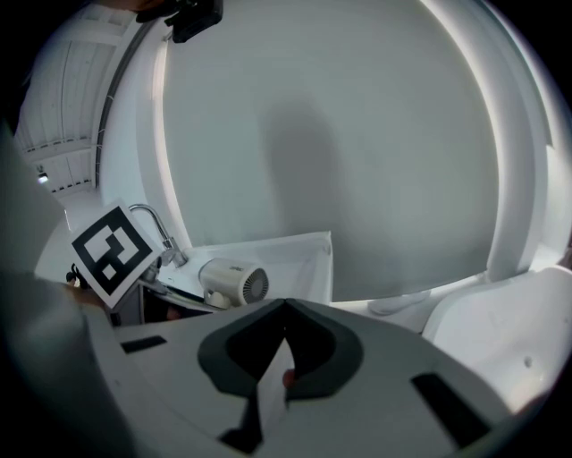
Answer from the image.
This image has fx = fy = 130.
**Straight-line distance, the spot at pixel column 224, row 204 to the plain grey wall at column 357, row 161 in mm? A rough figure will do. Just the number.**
488

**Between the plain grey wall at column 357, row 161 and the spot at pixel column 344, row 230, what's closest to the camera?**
plain grey wall at column 357, row 161

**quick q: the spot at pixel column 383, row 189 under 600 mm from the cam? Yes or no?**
Yes

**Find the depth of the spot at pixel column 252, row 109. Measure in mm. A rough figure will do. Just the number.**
350

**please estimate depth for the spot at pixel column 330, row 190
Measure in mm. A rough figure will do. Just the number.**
382

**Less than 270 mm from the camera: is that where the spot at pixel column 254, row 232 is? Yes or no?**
No

